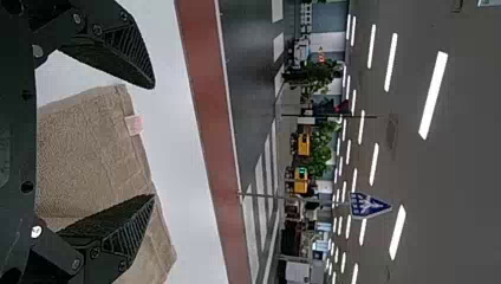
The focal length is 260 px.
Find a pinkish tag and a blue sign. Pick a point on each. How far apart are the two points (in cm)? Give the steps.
Pinkish tag: pixel (132, 121), depth ~ 33.7 cm
Blue sign: pixel (368, 206), depth ~ 319.2 cm
Gap across the image ~ 183.5 cm
Depth gap = 319.2 - 33.7 = 285.5 cm
Distance = sqrt(gap across the image**2 + depth gap**2) = sqrt(183.5**2 + 285.5**2) = 339.4 cm
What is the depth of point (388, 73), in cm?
578.8
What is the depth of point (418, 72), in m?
4.196
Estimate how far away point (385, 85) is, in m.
6.026
